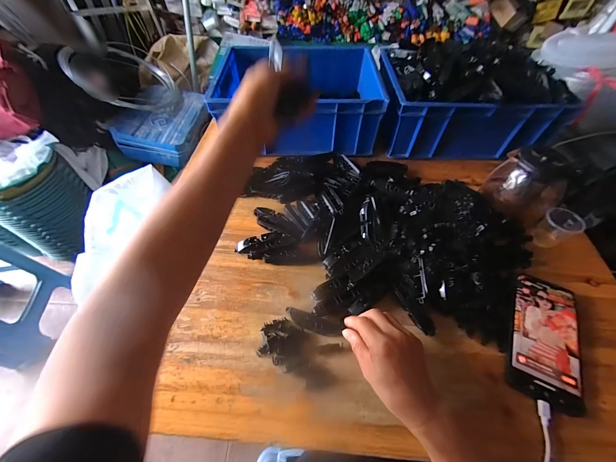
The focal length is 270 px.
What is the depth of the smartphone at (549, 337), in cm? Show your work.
Edge pixels: (541, 279), (553, 409)
Real size across the view ≈ 16.6 cm
Size in pixels = √((553 − 541)² + (409 − 279)²) = 131 px
Distance from the camera = focal length × real size / size in pixels = 270 × 16.6 / 131 = 34.2 cm
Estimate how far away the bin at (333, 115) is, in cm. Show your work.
Edge pixels: (204, 100), (389, 100)
Real size across the view ≈ 42.0 cm
Size in pixels = 389 − 204 = 185 px
Distance from the camera = focal length × real size / size in pixels = 270 × 42.0 / 185 = 61.3 cm
